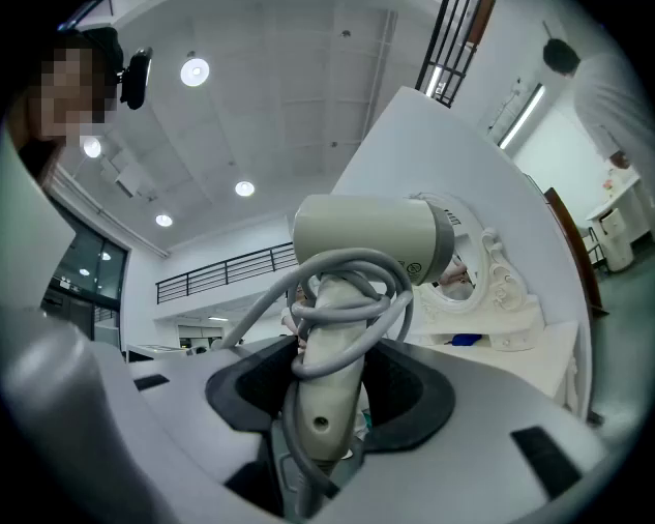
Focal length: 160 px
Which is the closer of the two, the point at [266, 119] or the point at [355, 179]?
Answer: The point at [355, 179]
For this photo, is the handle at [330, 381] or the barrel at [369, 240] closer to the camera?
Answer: The handle
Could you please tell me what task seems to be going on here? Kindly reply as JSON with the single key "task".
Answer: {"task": "gripping or handling a hair dryer"}
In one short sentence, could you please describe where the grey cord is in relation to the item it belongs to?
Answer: The grey cord is wrapped around the handle of the hair dryer.
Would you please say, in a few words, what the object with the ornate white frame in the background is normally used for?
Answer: Looking at one's reflection
